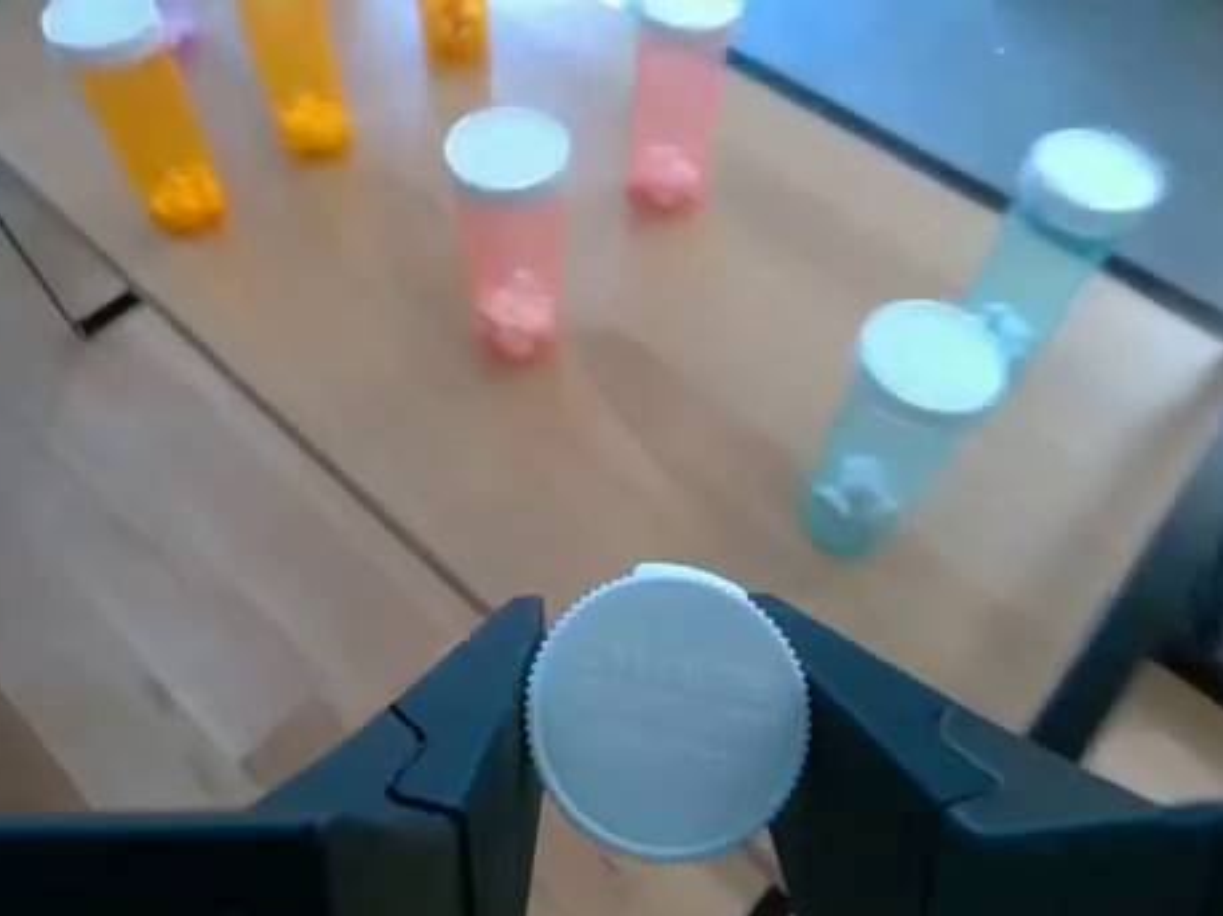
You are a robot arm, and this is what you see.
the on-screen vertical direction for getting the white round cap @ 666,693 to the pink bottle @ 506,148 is up
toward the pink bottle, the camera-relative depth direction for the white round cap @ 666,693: farther
